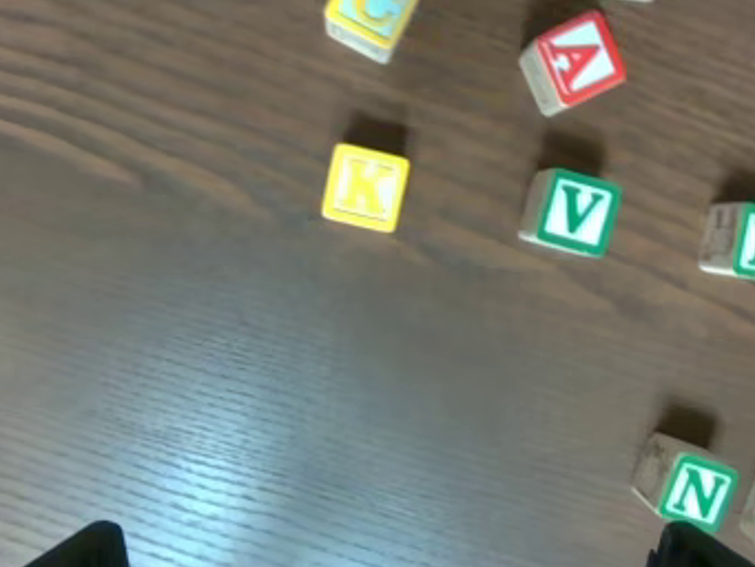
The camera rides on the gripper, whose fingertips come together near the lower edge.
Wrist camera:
Prompt: Tell me which is closer to the gripper: the red-lettered cube at (572,67) or the yellow block at (366,187).
Response: the yellow block

